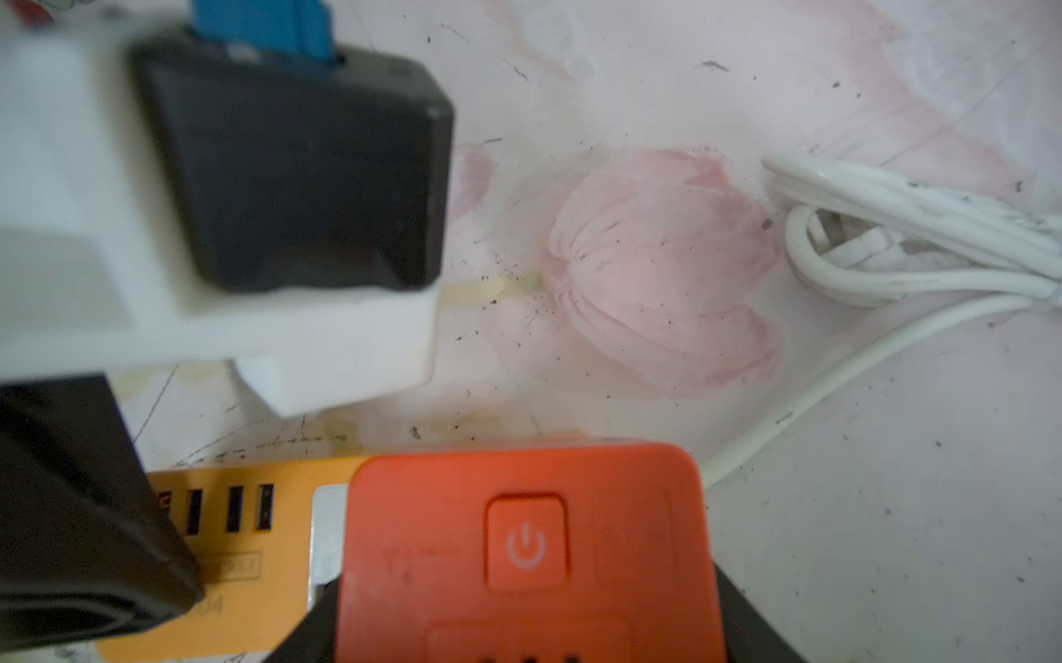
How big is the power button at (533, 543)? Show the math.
Physical span: about 1.2 cm
Opposite edges: (487, 545), (566, 543)
Span in the image = sqrt((566 - 487)^2 + (545 - 543)^2) = 79 px
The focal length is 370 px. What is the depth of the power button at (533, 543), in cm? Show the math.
Depth = focal length * physical span / span in the image = 370 * 1.2 / 79 = 5.6 cm
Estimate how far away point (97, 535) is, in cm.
8.3
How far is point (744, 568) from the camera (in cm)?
14.1
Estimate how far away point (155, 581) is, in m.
0.098
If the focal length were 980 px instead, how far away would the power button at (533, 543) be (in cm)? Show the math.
Depth = focal length * physical span / span in the image = 980 * 1.2 / 79 = 14.9 cm
